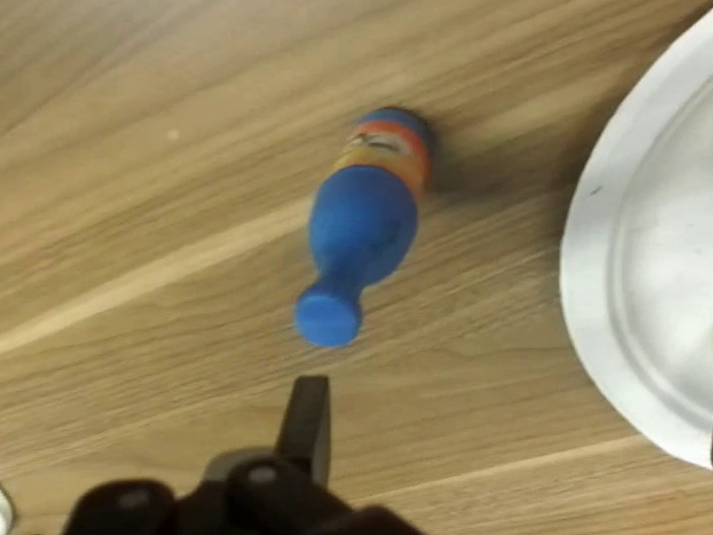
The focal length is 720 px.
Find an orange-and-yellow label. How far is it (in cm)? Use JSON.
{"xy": [383, 144], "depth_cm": 23.2}
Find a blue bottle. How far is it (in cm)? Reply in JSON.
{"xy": [361, 226], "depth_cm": 20.1}
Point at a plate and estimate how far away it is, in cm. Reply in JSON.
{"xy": [712, 184], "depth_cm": 25.3}
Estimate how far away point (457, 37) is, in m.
0.24
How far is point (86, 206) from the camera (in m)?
0.31
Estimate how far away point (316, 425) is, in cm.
13.2
